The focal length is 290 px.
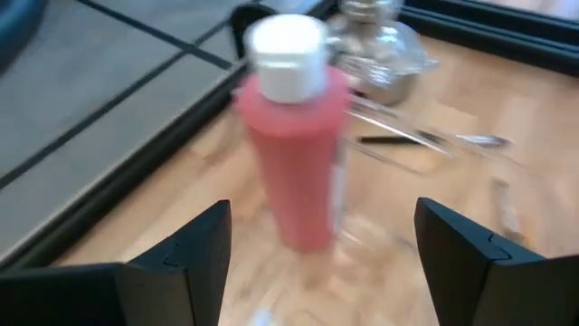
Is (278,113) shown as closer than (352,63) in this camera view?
Yes

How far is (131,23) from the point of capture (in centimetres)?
215.1

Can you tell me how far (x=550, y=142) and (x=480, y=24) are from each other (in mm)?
170

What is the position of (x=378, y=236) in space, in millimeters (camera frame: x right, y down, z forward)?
(68, 55, 228)

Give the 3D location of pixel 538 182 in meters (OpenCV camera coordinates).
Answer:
(0.205, 0.014, 0.240)

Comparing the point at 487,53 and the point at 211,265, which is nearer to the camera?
the point at 211,265

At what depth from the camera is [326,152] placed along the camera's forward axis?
0.13 m

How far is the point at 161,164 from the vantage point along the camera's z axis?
288 mm

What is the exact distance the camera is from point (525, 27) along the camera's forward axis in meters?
0.34

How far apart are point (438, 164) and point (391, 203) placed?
0.198ft

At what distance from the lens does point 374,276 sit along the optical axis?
0.21 m

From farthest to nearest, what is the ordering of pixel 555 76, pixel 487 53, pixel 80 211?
pixel 487 53 > pixel 555 76 > pixel 80 211

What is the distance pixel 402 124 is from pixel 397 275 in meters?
0.15

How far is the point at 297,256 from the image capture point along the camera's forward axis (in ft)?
0.74

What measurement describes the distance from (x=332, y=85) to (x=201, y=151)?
0.20 metres

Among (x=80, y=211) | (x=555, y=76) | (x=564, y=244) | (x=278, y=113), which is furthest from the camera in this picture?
(x=555, y=76)

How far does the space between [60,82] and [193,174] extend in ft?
6.91

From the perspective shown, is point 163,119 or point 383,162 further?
point 163,119

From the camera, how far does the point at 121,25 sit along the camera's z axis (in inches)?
84.36

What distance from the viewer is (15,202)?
51.88 inches

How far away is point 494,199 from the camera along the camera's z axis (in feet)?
0.77

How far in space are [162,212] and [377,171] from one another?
194mm

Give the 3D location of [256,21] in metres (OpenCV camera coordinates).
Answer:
(-0.044, -0.181, 0.367)
